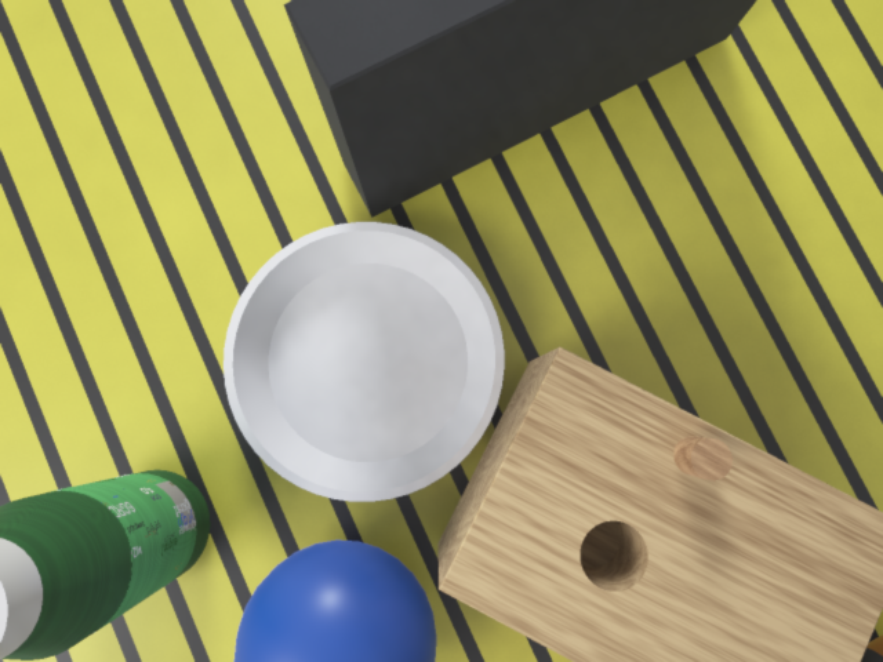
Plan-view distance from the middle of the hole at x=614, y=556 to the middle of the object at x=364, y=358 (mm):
101
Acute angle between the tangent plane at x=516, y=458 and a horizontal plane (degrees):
1
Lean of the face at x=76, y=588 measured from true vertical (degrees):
22
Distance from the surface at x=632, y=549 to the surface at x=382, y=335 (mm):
121
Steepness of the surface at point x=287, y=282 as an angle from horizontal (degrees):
55
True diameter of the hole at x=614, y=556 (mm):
20
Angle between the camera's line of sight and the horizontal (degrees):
83
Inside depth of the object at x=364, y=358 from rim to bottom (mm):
15
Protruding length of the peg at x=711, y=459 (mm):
13
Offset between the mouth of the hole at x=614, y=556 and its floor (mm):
29
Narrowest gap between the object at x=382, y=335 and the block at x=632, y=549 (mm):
5
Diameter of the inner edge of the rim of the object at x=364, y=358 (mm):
99
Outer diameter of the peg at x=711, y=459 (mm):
12
